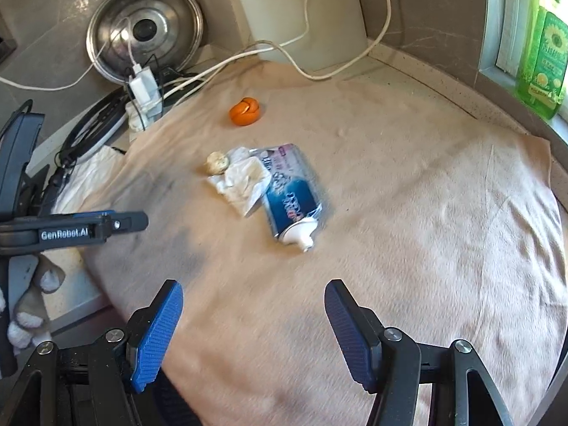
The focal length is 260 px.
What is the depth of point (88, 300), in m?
0.280
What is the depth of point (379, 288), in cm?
18.8
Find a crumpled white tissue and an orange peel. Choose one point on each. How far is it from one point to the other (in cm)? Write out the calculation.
Crumpled white tissue: pixel (244, 183), depth ~ 28.0 cm
Orange peel: pixel (245, 111), depth ~ 35.4 cm
Gap in the image plane ~ 11.5 cm
Depth gap = 35.4 - 28.0 = 7.4 cm
Straight-line distance = sqrt(gap in the image plane**2 + depth gap**2) = sqrt(11.5**2 + 7.4**2) = 13.7 cm
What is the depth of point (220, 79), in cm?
47.1
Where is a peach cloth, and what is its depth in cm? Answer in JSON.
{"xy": [406, 210], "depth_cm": 22.4}
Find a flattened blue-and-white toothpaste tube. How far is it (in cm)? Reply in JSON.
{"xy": [293, 199], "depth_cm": 24.6}
